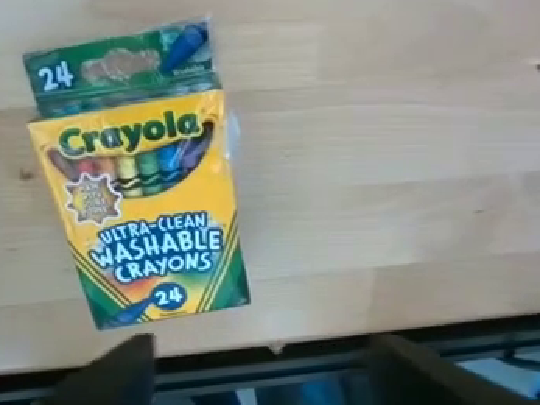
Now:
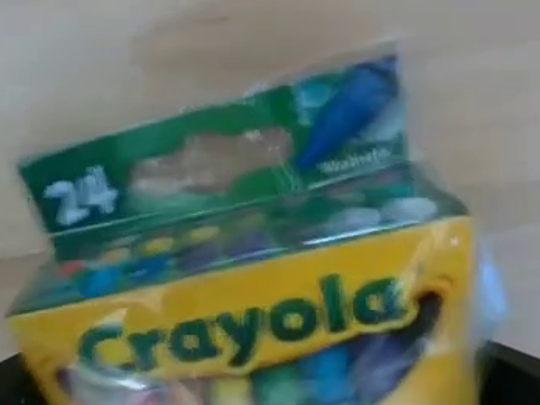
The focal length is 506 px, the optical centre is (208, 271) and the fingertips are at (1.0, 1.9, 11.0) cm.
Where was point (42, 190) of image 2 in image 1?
[36, 72]
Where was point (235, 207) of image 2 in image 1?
[132, 88]
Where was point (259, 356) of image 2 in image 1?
[139, 147]
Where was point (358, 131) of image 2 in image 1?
[190, 56]
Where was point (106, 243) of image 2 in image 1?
[65, 101]
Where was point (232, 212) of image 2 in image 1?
[130, 89]
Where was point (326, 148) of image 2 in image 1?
[175, 63]
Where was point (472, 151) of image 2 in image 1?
[242, 72]
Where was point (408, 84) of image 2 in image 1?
[212, 37]
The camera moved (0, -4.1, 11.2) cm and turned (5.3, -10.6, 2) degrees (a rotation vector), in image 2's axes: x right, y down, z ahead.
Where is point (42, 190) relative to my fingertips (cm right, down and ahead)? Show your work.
Match in image 1: (36, 72)
Lens distortion: small
Corrected for the turn = (36, 72) rotated by (-5.3, 10.6, -2) degrees = (133, 136)
Shift in x = 133 - 42 = 91 px
Pixels from centre = 133 - 208 = -75 px
Depth = (focal length * move right - pixels from centre * move ahead) / shift = (506 * 0 - (-75) * 11.2) / 91 = (0 - (-840)) / 91 = 840 / 91 = 9.2 cm
Right of the camera = (x - centre x) * depth / focal length = (42 - 208) * 9.2 / 506 = -3.0 cm
Down from the camera = (y - centre y) * depth / focal length = (190 - 271) * 9.2 / 506 = -1.5 cm
From the fingertips = (right, down, depth) - fingertips = (-3.0, -1.5, 9.2) - (1.0, 1.9, 11.0) = (-4.0, -3.4, -1.8) cm
Is that point where the fingertips would close? no
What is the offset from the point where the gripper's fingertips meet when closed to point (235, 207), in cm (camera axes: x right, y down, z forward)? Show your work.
Match in image 1: (132, 88)
Lens distortion: small
Corrected for the turn = (132, 88) rotated by (-5.3, 10.6, -2) degrees = (222, 142)
Shift in y = 142 - 207 = -65 px
Pixels from centre = 142 - 271 = -129 px
Depth = (focal length * move down - pixels from centre * move ahead) / shift = (506 * (-4.1) - (-129) * 11.2) / (-65) = (-2074.6 - (-1444.8)) / (-65) = -629.8 / (-65) = 9.7 cm
Right of the camera = (x - centre x) * depth / focal length = (235 - 208) * 9.7 / 506 = 0.5 cm
Down from the camera = (y - centre y) * depth / focal length = (207 - 271) * 9.7 / 506 = -1.2 cm
From the fingertips = (right, down, depth) - fingertips = (0.5, -1.2, 9.7) - (1.0, 1.9, 11.0) = (-0.5, -3.1, -1.3) cm
Is that point where the fingertips would close? no
